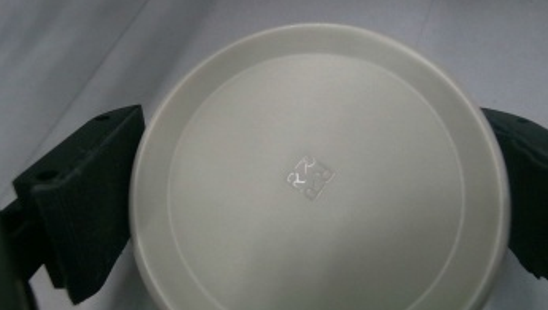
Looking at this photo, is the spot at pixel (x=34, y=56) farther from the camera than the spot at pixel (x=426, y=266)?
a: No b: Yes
b
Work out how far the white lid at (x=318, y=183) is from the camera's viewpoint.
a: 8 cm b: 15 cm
a
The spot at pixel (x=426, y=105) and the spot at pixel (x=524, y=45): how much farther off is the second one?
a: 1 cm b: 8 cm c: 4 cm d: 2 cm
c
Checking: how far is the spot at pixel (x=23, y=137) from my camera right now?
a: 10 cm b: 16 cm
a
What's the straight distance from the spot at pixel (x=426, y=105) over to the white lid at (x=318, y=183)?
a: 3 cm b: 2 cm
a
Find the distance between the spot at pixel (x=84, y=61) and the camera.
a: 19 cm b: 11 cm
b
